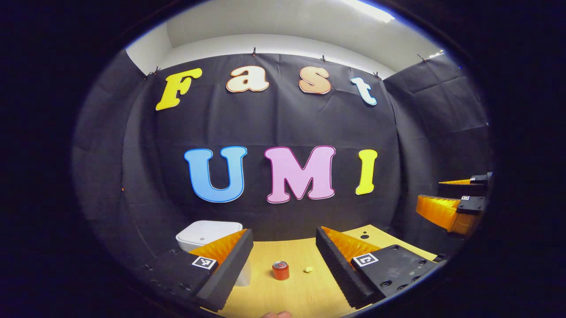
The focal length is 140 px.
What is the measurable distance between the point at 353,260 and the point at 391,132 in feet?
3.38

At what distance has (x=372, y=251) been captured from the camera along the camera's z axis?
7.3 cm

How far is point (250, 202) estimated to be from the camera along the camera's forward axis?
0.67 m

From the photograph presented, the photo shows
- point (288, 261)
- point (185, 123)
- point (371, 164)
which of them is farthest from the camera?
point (371, 164)

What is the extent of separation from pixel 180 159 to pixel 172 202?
29.8 cm

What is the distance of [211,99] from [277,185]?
0.64m

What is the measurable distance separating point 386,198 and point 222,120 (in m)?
1.15

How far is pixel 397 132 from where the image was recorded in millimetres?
756

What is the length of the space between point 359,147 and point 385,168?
275 millimetres

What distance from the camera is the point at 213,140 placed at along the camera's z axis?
63.9 cm

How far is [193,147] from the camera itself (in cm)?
62.0

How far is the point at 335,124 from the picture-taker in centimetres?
71.6

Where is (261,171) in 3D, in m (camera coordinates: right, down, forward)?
(-0.102, 0.047, 0.664)

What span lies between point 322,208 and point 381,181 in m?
0.45

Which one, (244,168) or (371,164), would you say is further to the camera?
(371,164)

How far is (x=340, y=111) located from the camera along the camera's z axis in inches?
28.43

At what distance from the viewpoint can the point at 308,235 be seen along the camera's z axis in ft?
2.38

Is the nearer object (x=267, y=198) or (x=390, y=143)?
(x=267, y=198)

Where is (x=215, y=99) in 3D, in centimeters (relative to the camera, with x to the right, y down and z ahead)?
(-37.2, -39.7, 64.1)

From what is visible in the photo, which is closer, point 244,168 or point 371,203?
point 244,168

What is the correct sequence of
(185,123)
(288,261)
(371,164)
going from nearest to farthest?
(288,261), (185,123), (371,164)

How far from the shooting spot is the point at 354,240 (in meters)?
0.10

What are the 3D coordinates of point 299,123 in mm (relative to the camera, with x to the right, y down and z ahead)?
(82, -230, 692)
